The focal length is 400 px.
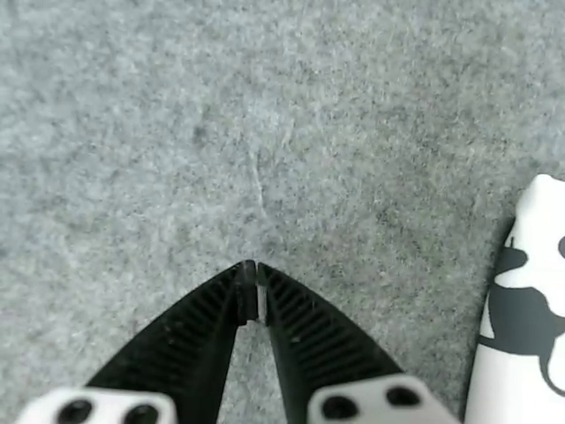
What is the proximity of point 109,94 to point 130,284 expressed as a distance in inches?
2.59

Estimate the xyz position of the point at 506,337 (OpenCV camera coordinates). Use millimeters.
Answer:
(80, 45, 138)

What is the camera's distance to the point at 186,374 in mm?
83

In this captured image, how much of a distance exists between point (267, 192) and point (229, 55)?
0.050 metres

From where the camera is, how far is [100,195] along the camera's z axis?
13.7 centimetres

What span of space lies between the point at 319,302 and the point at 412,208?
63 mm

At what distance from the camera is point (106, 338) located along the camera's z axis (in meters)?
0.137

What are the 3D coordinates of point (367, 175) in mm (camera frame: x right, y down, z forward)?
(35, -12, 148)

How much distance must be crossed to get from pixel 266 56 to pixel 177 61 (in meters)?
0.031

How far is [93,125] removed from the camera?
5.42 inches

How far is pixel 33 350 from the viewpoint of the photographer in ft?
0.440

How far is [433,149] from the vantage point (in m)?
0.151

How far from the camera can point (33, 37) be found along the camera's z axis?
0.136m

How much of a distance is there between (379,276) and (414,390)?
0.074 m

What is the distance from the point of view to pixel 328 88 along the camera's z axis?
14.7 centimetres

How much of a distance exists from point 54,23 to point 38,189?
0.186 ft

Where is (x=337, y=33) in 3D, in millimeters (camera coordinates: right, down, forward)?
(24, -64, 147)

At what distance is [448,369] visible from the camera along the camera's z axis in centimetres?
15.0
